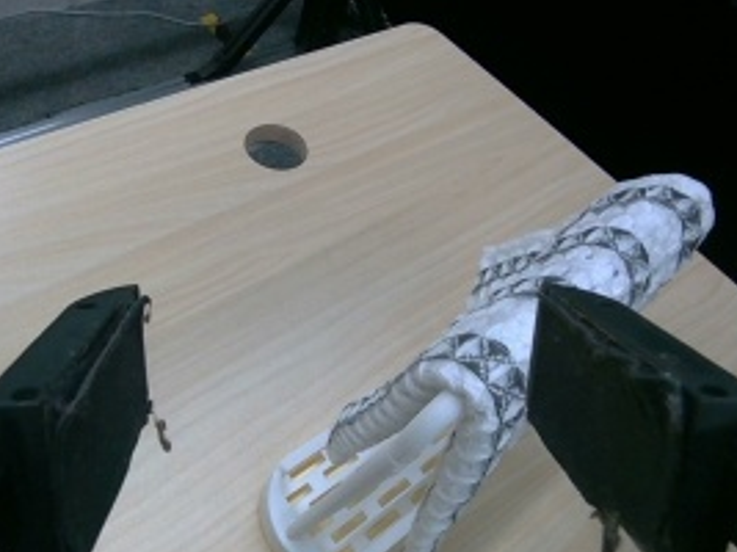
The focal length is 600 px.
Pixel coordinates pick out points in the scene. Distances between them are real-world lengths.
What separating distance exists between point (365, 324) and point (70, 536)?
322 mm

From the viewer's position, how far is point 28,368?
67mm

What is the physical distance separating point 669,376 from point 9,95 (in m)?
1.44

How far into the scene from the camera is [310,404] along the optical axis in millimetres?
344

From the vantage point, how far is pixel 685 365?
0.245ft

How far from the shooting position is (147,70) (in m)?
1.36

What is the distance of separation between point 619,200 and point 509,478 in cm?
19.9

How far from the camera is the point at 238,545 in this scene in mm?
291

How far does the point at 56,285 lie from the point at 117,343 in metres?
0.30

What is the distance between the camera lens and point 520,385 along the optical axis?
158 millimetres

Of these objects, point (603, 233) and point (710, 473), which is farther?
point (603, 233)

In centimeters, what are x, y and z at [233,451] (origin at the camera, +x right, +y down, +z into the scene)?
(-7.3, 9.4, 31.6)

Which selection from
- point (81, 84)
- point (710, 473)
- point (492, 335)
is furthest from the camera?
point (81, 84)

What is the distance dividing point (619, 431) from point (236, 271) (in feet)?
1.06

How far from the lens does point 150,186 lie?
39.9cm

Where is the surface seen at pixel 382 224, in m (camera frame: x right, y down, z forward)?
(0.009, -0.037, 0.440)

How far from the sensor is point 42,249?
347 mm

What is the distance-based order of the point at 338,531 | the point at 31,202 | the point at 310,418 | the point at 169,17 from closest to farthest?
the point at 338,531, the point at 310,418, the point at 31,202, the point at 169,17

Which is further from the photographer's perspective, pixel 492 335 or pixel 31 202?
pixel 31 202

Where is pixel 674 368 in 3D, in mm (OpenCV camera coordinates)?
(35, 11, 74)

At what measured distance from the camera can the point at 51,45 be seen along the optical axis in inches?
51.69

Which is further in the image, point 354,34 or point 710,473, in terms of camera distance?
point 354,34

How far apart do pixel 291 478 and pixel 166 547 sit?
2.71 inches
